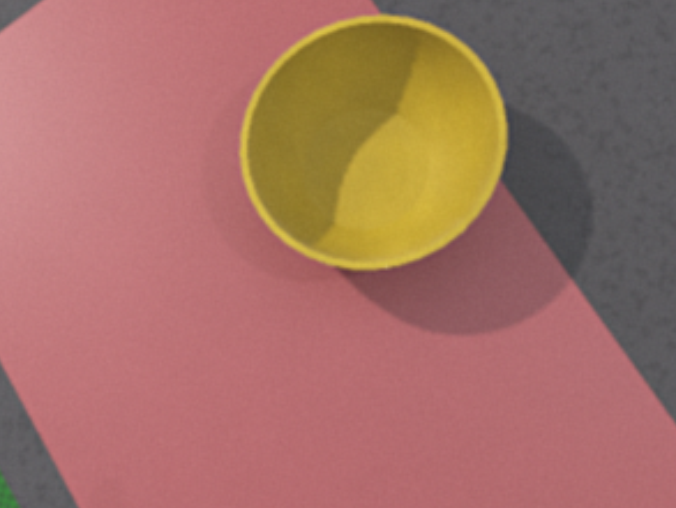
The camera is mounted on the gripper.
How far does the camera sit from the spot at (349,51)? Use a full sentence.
From where the picture was taken, the spot at (349,51) is about 0.336 meters away.

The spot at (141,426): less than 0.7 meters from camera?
Yep

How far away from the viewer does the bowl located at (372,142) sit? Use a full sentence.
From where the picture was taken, the bowl located at (372,142) is about 0.355 meters away.

